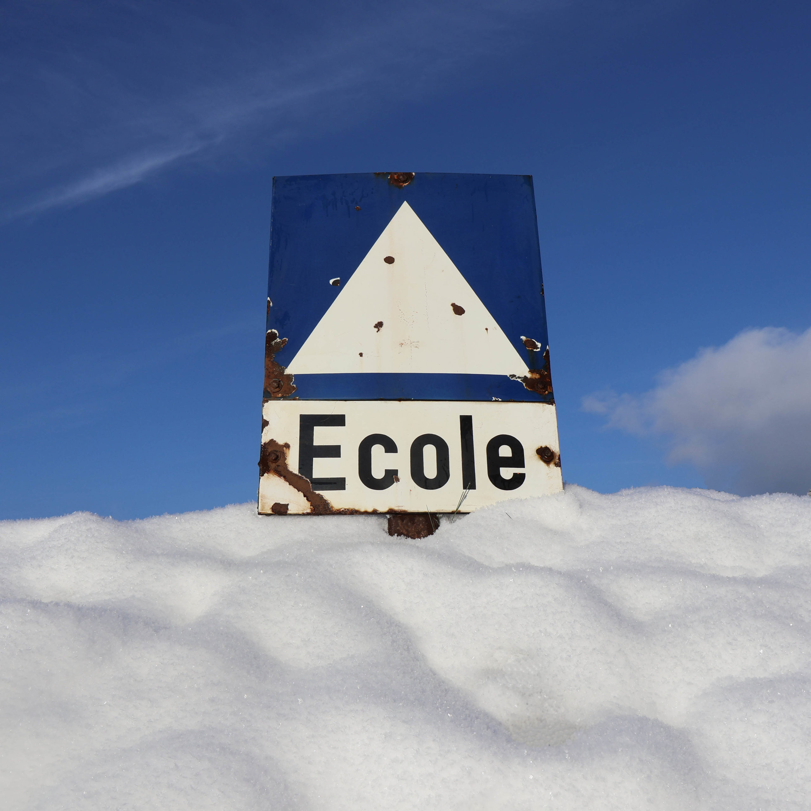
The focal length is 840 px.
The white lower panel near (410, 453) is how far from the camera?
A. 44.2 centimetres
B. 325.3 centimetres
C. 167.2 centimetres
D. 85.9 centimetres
C.
